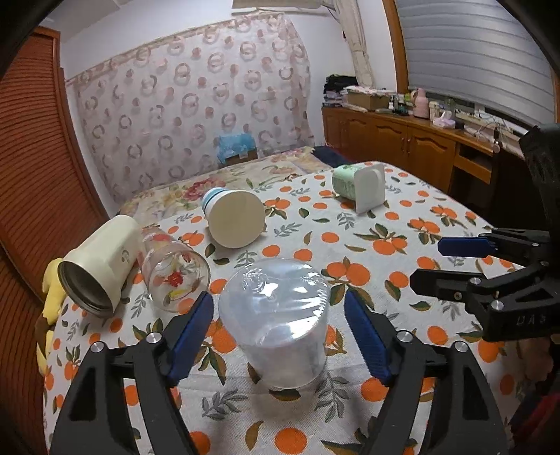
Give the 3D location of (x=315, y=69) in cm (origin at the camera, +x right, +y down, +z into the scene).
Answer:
(37.6, -175.1, 171.3)

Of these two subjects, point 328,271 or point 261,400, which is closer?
point 261,400

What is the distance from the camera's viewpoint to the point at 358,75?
155.1cm

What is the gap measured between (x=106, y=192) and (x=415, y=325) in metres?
2.491

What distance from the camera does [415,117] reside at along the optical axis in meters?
1.226

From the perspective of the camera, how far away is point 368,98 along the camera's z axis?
135.3 centimetres

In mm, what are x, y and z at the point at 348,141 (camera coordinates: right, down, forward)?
(652, -922, 1838)

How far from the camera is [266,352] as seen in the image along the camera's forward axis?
85mm

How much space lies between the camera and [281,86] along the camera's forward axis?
172.1 centimetres

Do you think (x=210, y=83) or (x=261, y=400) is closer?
(x=261, y=400)

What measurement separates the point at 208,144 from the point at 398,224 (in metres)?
2.020

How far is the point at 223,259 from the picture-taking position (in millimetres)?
251

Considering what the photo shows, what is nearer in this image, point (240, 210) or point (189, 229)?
point (240, 210)

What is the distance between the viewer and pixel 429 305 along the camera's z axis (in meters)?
0.156

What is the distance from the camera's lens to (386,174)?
374 millimetres

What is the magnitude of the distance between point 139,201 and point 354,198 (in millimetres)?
1303

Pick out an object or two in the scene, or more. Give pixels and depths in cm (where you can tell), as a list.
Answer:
- orange-print tablecloth (368, 252): 22.3 cm
- clear plastic cup (280, 322)
- blue band (210, 196)
- wooden cabinet (403, 140): 121.2 cm
- flower-print glass (175, 270)
- cream steel-lined tumbler (102, 266): 17.3 cm

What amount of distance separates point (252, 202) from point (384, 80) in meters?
2.157
